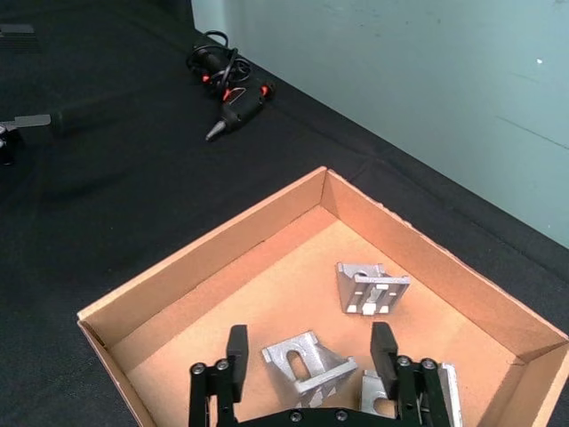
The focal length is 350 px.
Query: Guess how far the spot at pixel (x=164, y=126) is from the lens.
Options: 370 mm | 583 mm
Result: 370 mm
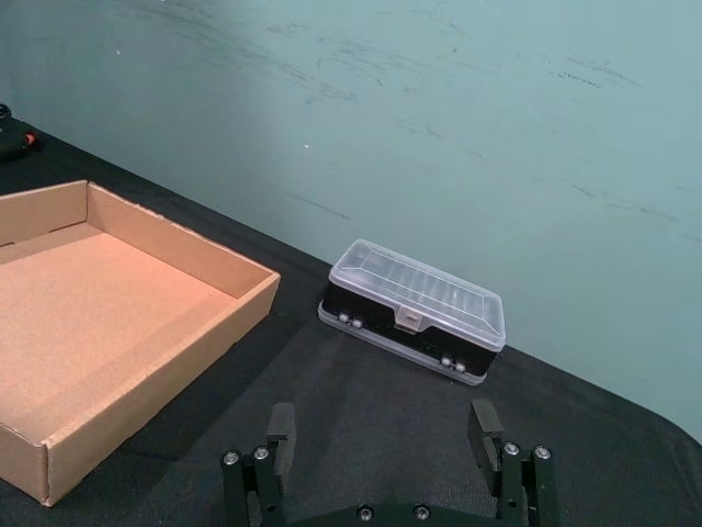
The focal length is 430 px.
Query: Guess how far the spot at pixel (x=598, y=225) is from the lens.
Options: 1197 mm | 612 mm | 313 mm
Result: 612 mm
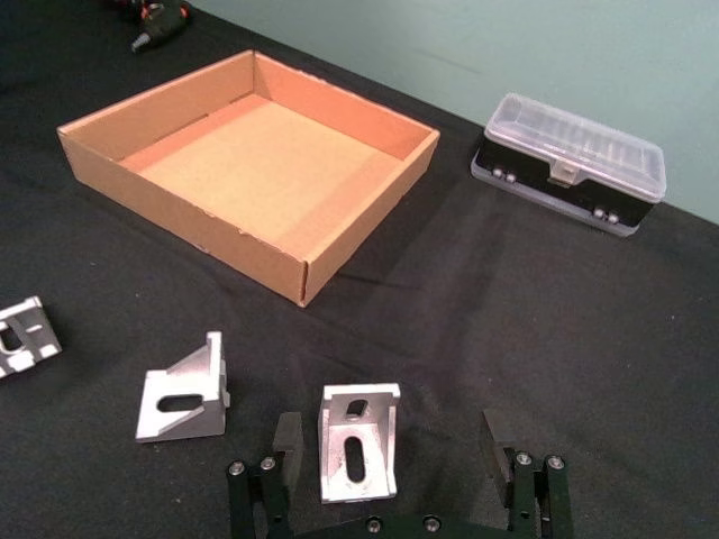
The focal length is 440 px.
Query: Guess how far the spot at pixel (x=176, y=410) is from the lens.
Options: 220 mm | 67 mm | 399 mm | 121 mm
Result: 220 mm
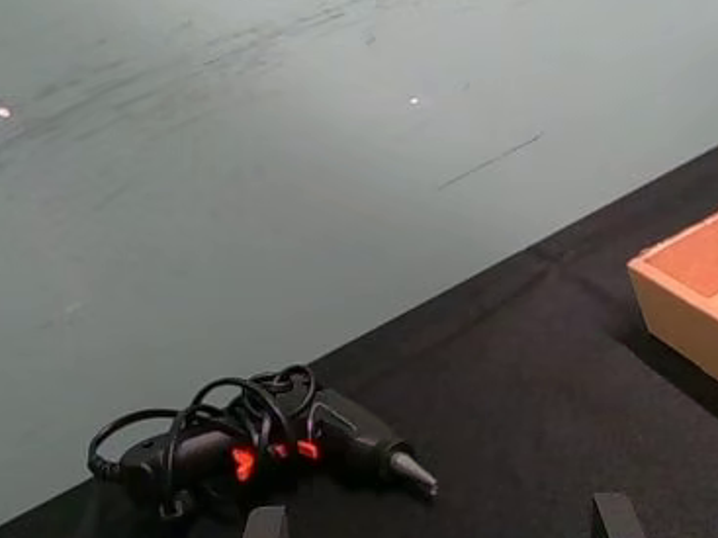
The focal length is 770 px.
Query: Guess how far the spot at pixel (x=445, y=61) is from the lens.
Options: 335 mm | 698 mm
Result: 698 mm
